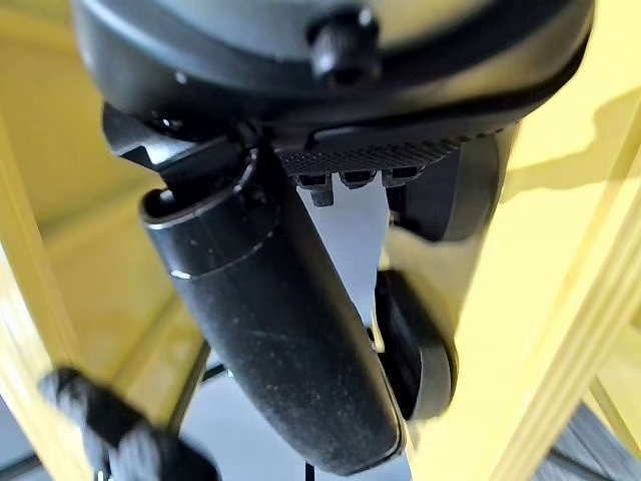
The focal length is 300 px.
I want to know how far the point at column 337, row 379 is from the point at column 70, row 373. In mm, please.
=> Around 125 mm, point to point.
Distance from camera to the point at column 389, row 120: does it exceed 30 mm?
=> Yes.
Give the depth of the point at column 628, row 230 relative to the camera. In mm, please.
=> That's 162 mm.
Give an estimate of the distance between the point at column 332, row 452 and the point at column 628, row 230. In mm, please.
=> Just about 196 mm.
